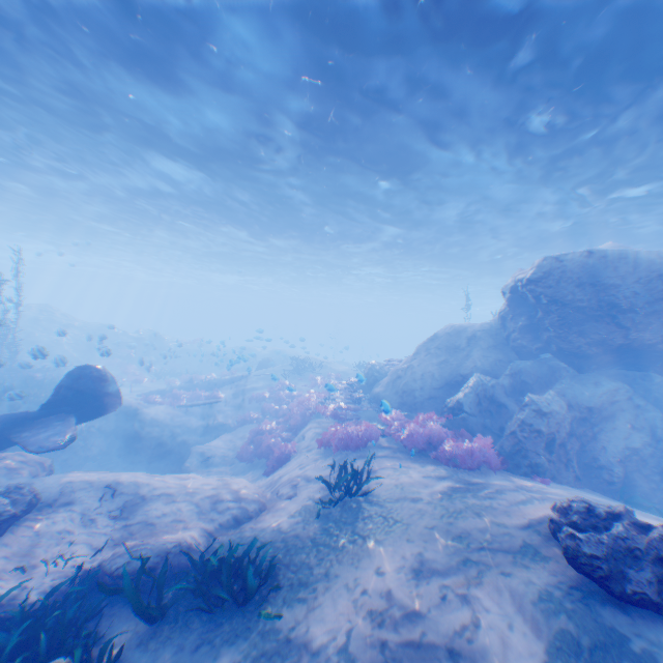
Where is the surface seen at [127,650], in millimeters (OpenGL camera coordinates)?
(-3003, -4700, -4891)

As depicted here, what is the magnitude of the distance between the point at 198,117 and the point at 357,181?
7.31 meters

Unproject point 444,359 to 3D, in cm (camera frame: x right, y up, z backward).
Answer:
(499, -125, -1459)

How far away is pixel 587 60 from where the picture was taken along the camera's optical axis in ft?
27.4

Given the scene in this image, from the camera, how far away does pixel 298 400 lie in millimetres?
18859

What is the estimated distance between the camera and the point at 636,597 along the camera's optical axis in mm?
4262

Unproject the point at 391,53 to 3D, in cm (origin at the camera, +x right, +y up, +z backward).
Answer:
(156, 729, -869)

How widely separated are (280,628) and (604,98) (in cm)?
1473

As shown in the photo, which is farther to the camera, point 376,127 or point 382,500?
point 376,127

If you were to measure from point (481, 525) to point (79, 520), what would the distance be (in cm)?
870

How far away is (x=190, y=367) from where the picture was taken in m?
34.3

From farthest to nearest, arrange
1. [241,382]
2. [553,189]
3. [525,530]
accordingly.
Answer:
[241,382] > [553,189] > [525,530]

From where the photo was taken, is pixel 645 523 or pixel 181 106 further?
pixel 181 106

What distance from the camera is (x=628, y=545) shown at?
14.9ft

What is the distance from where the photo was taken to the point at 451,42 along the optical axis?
8227 mm

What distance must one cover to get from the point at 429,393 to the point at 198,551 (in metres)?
10.3

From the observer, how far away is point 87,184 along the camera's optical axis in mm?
19641

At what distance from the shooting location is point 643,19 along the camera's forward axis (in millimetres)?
7227

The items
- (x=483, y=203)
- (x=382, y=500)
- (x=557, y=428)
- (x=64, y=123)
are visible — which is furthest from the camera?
(x=483, y=203)

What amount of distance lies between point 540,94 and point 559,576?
1179 cm

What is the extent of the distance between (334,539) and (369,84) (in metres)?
11.8

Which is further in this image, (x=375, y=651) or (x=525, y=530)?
(x=525, y=530)

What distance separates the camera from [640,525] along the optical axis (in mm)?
5012
